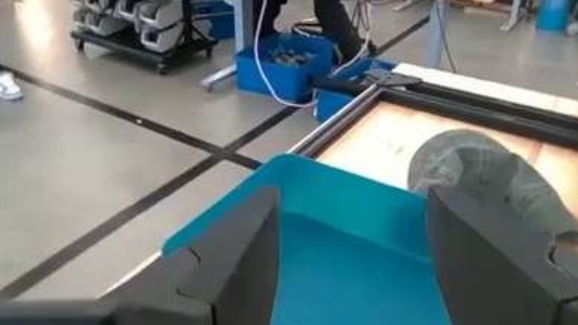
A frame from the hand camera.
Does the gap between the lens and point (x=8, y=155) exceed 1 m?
yes
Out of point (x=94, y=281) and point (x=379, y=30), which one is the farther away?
point (x=379, y=30)
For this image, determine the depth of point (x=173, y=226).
1.85 m
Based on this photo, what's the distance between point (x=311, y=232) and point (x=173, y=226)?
1.43 m
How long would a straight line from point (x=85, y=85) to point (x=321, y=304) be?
2.85 m
